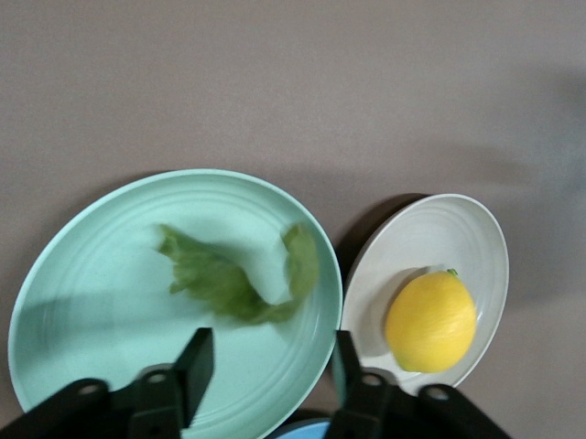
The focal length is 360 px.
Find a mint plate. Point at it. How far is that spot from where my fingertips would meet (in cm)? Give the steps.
Where the fingertips would meet: pixel (273, 357), depth ≈ 16.4 cm
Mint plate: pixel (72, 273), depth ≈ 19.1 cm
Forward = object depth - fingertip depth = 19.1 - 16.4 = 2.7 cm
Right of the fingertips ≈ -11.1 cm
Down from the fingertips ≈ -3.5 cm
Straight-line distance = √(forward² + right² + down²) = √(2.7² + (-11.1)² + (-3.5)²) = 11.9 cm
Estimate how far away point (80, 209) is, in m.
0.20
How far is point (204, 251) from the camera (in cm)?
22.6
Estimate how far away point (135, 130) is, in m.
0.20
